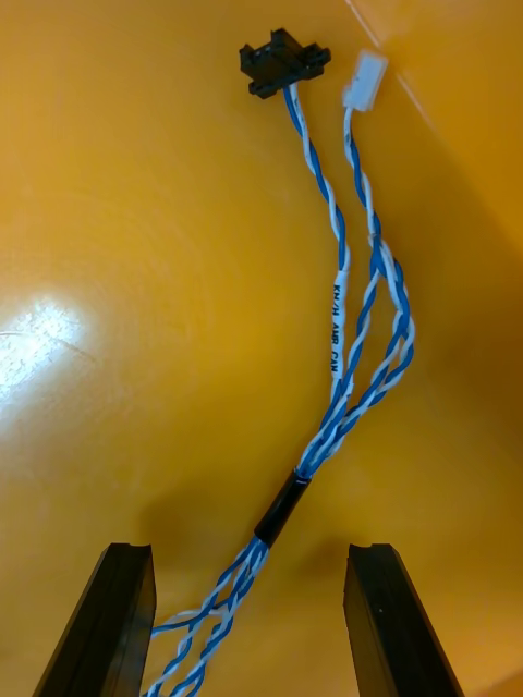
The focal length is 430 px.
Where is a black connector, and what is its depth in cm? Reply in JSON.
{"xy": [283, 59], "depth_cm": 6.9}
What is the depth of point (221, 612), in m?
0.113
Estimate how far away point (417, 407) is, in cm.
10.0
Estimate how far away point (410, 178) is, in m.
0.087
